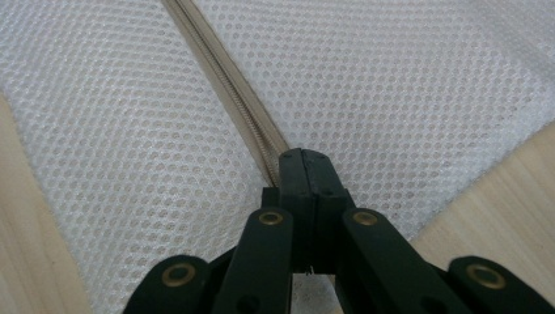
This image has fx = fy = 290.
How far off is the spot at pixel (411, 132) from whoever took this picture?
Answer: about 11.5 cm
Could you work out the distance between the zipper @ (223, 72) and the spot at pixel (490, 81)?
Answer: about 11.4 cm
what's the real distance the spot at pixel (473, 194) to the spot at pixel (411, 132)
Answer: about 3.4 cm
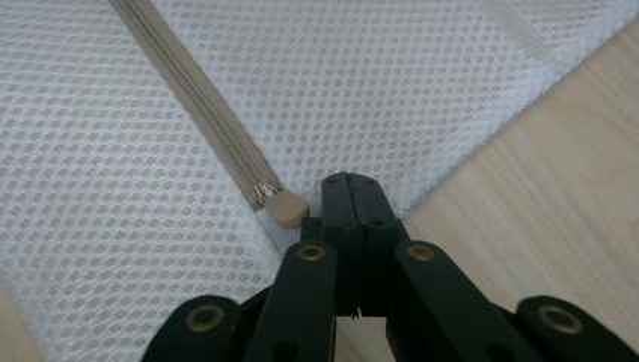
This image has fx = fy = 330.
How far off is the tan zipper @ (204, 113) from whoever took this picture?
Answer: about 11.6 cm
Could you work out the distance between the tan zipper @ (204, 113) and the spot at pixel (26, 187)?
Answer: about 6.3 cm
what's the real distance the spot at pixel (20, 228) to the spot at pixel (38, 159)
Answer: about 2.3 cm
